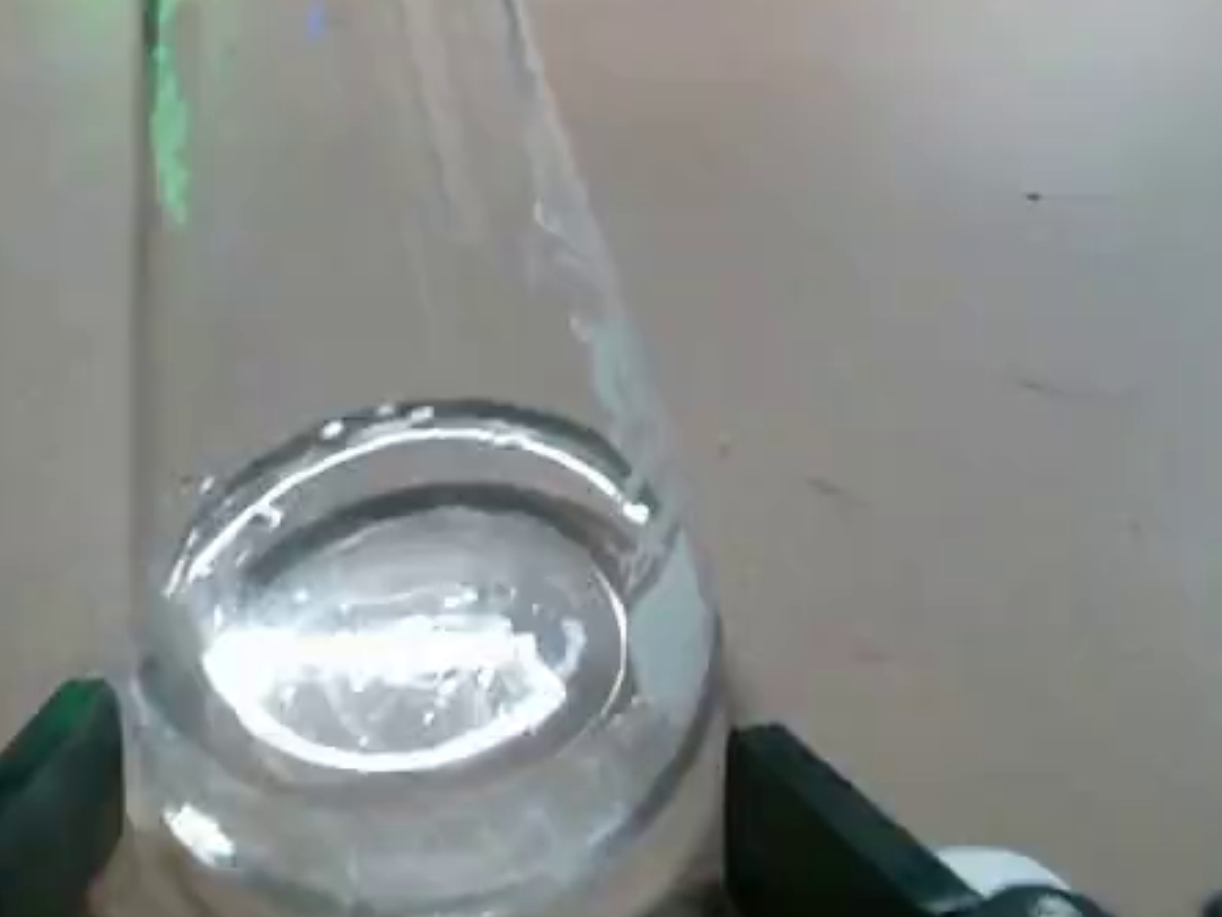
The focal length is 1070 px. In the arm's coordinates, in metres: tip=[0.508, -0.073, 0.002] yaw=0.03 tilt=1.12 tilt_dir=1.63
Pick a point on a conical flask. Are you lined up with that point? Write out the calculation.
Conical flask: pixel (405, 591)
Where the gripper would land if it went straight down: (445, 695)
Gap right in the image ≈ -0.006 m
Gap up in the image ≈ 0.012 m
Image right, in the arm's axes = (cos(yaw), sin(yaw)) = (cos(0.03), sin(0.03)) = (1.000, 0.030)
Image up, in the arm's axes = (-sin(yaw), cos(yaw)) = (-0.030, 1.000)
Move = gap right × image right + gap up × image up = -0.006 × (1.000, 0.030) + 0.012 × (-0.030, 1.000) = (-0.006, 0.012) m
New position = tip + move = (0.508, -0.073) + (-0.006, 0.012) = (0.502, -0.061) m
Distance to move = √((-0.006)² + 0.012²) = 0.013 m
Lined up (within 0.02 m)? 0.013 < 0.02, so yes
